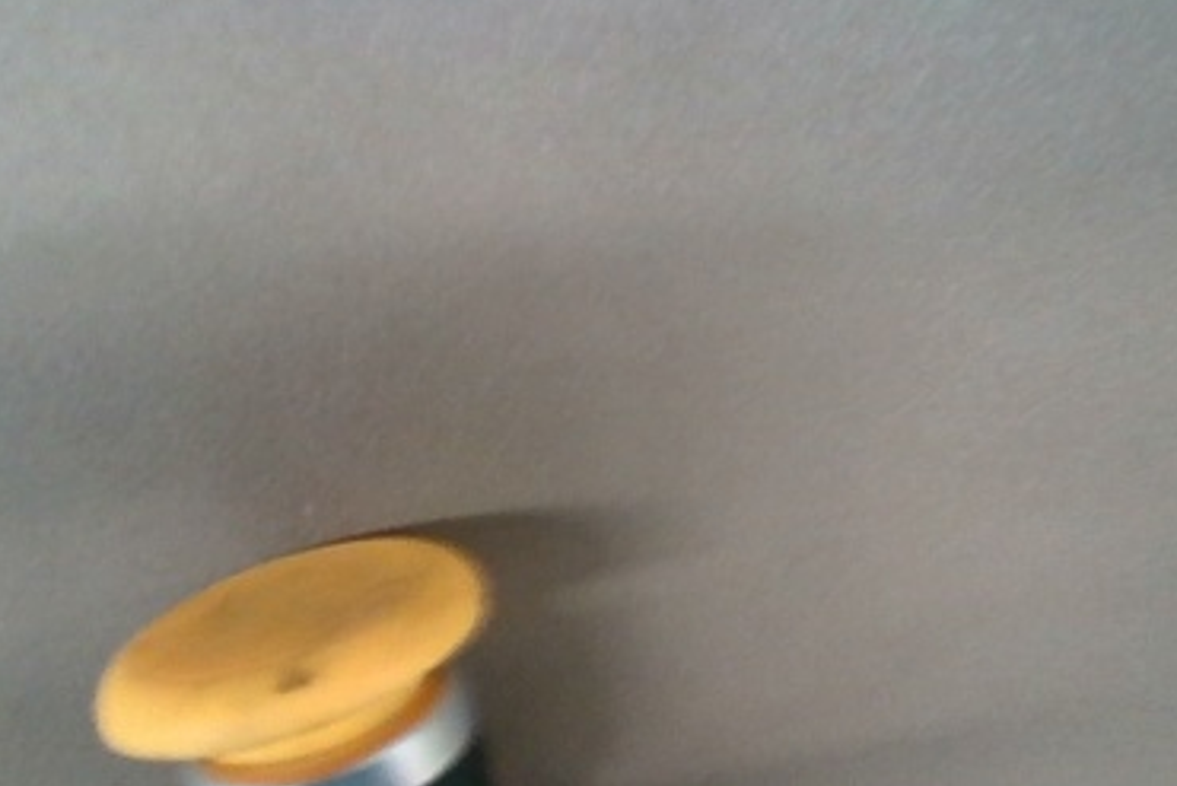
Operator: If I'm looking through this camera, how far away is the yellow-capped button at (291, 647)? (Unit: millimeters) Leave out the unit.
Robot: 114
